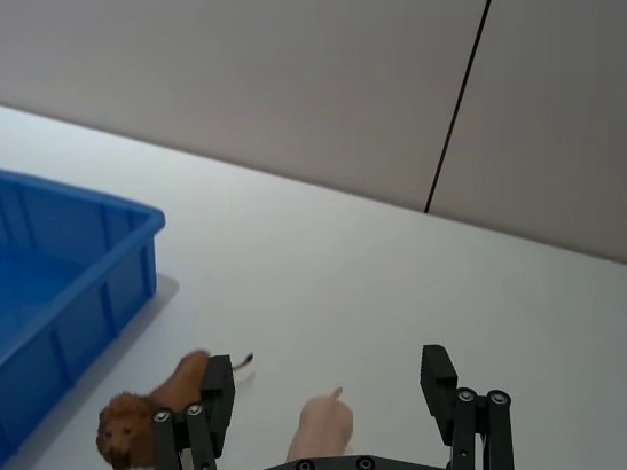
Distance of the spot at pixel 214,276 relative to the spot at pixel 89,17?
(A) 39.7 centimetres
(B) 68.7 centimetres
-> (A)
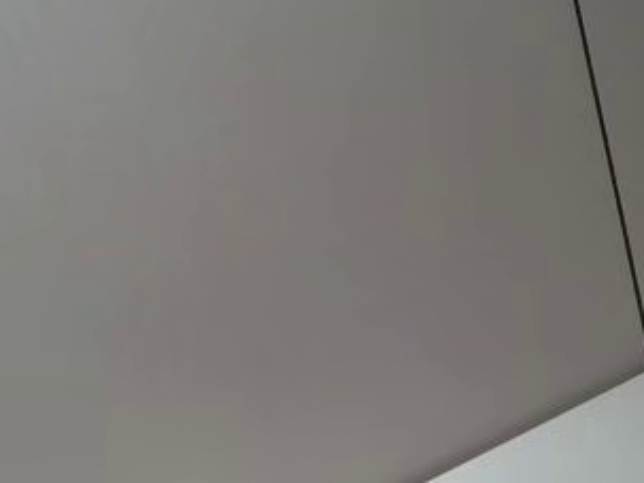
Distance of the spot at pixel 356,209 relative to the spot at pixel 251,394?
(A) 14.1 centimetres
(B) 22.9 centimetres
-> (A)
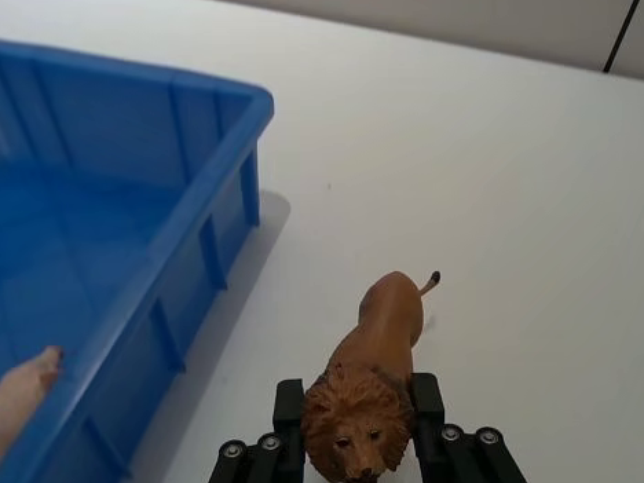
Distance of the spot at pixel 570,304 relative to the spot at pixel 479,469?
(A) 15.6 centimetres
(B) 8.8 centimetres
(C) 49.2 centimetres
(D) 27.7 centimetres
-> (A)
